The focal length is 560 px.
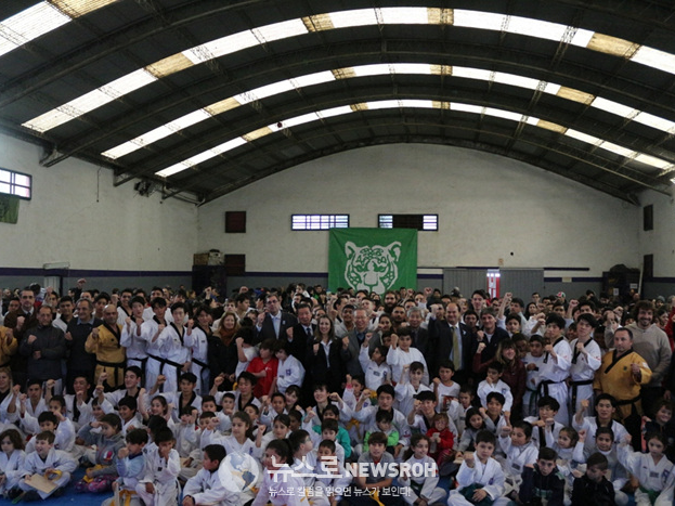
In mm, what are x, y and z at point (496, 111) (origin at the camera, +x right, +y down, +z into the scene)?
(5276, -4705, 18537)

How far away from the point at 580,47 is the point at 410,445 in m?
10.5

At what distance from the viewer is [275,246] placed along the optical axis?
76.8 ft

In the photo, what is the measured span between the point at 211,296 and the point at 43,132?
6.45m

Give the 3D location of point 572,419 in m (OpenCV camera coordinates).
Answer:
(2.76, 1.96, 6.59)

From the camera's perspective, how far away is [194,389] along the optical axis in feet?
23.2

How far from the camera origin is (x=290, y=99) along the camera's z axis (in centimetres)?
1773

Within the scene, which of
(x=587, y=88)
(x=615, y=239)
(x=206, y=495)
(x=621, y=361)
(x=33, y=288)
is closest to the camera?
(x=206, y=495)

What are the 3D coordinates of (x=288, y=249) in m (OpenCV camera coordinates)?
(-2.04, -0.14, 23.32)

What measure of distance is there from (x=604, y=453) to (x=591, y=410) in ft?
2.80

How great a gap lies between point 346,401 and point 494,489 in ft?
6.34

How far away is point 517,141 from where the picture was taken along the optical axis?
68.0 feet

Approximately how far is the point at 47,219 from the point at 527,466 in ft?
45.9

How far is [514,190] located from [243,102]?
11441 mm

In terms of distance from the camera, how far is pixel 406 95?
17.7 metres

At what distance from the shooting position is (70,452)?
632 cm

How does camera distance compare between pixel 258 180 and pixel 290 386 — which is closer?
pixel 290 386

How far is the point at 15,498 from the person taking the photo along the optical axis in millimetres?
5658

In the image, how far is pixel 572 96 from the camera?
15655 mm

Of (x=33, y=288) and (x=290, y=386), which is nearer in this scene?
(x=290, y=386)

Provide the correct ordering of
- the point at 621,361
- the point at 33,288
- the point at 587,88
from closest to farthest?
the point at 621,361 → the point at 33,288 → the point at 587,88

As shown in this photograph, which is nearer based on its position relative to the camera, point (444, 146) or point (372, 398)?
point (372, 398)

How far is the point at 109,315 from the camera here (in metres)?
7.09
